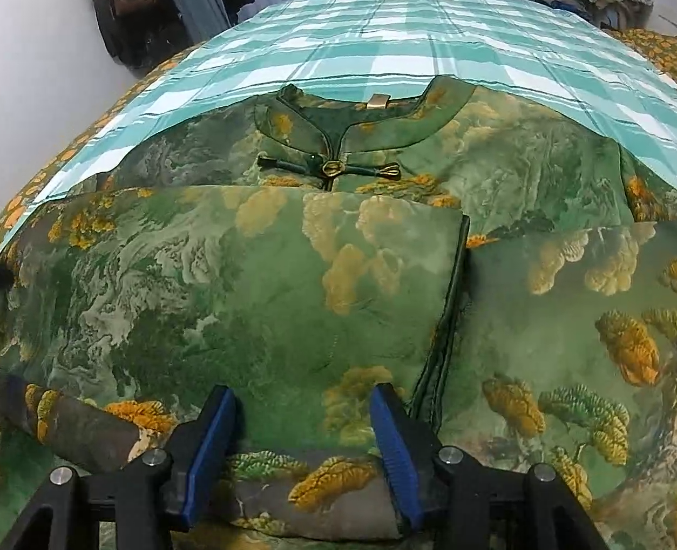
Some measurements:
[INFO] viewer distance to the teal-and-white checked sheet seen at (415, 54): 0.369 m.
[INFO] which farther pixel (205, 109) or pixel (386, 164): Pixel (205, 109).
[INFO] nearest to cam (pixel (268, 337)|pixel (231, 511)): Pixel (231, 511).
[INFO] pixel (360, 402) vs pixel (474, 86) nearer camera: Pixel (360, 402).
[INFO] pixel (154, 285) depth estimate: 0.123 m.
